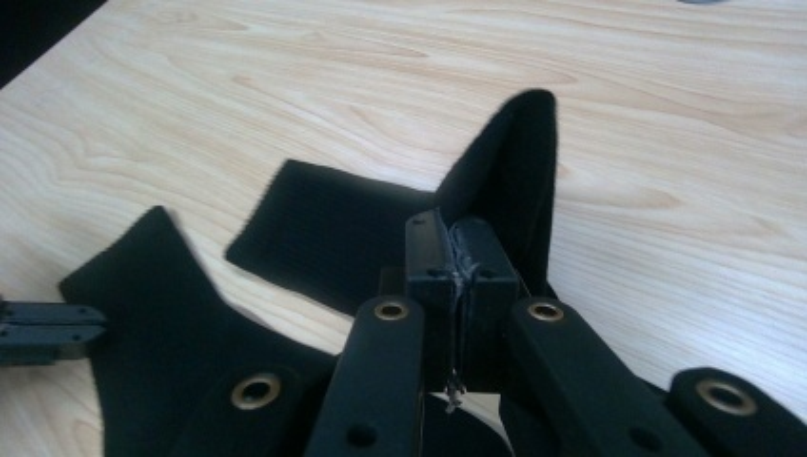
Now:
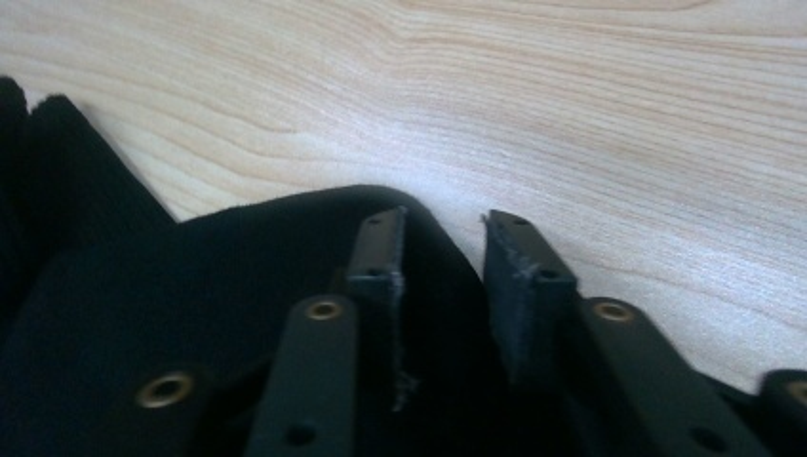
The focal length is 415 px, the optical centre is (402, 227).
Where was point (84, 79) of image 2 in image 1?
[168, 196]
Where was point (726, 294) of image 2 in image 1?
hidden
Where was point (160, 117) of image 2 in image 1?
[215, 227]
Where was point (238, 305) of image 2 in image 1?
[253, 357]
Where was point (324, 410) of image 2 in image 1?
on the gripper
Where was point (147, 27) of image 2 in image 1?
[212, 163]
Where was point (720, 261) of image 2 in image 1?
hidden
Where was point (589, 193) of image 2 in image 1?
hidden
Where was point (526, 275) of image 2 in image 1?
on the gripper
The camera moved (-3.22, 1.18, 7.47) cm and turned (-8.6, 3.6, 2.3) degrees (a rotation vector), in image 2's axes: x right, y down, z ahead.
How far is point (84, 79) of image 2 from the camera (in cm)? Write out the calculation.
In image 1: (168, 196)
Lens distortion: small
Without the rotation = (168, 196) rotated by (8.6, -3.6, -2.3) degrees = (124, 140)
Shift in y = 140 - 79 = 61 px
Pixels from centre = 140 - 227 = -87 px
Depth = (focal length * move down - pixels from centre * move ahead) / shift = (415 * 1.18 - (-87) * 7.47) / 61 = (489.7 - (-649.89)) / 61 = 1139.59 / 61 = 18.7 cm
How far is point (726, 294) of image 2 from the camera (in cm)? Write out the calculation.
In image 1: hidden, so can't triangulate
Estimated depth: about 9.9 cm
